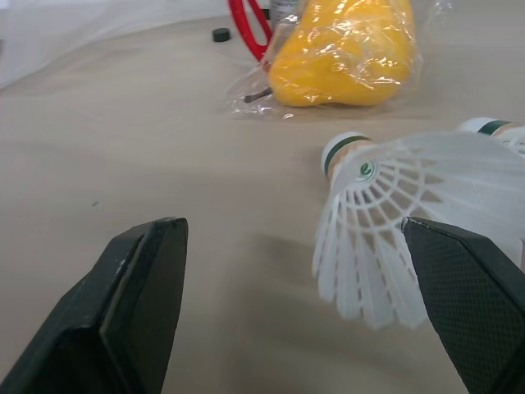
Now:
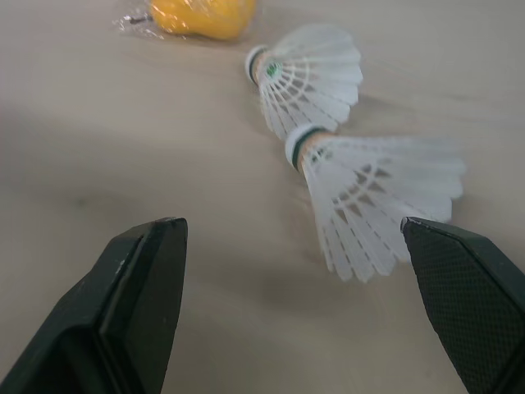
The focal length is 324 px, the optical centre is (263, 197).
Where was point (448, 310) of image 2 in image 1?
on the gripper
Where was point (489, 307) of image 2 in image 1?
on the gripper
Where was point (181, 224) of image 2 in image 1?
on the gripper
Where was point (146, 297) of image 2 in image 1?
on the gripper
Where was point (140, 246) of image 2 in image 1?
on the gripper
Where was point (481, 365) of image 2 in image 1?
on the gripper
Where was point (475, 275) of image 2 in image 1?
on the gripper
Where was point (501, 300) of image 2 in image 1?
on the gripper
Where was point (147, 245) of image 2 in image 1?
on the gripper
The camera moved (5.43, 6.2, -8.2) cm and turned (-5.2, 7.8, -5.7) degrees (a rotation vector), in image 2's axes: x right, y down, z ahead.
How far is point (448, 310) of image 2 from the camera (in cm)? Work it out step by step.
Same point in image 1: it moves with the camera, so can't triangulate
Estimated depth ≈ 7.8 cm
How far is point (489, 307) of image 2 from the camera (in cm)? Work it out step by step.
Same point in image 1: it moves with the camera, so can't triangulate
Estimated depth ≈ 6.4 cm
